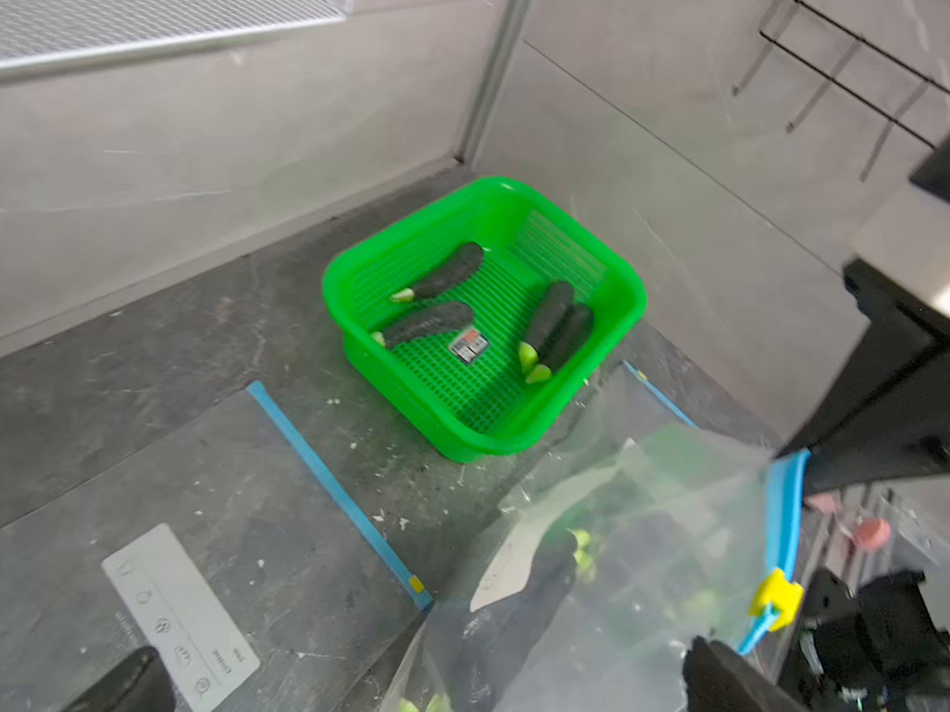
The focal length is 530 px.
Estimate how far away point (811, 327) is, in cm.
72.6
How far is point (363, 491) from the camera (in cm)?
51.7
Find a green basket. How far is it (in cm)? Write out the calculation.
Position in the image: (475, 407)
Opposite edges: (396, 223), (573, 395)
Apparent span = √((573 - 396)² + (395 - 223)²) = 247 px
Real span ≈ 26.7 cm
Depth = focal length × real span / apparent span = 530 × 26.7 / 247 = 57.3 cm
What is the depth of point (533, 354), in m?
0.648
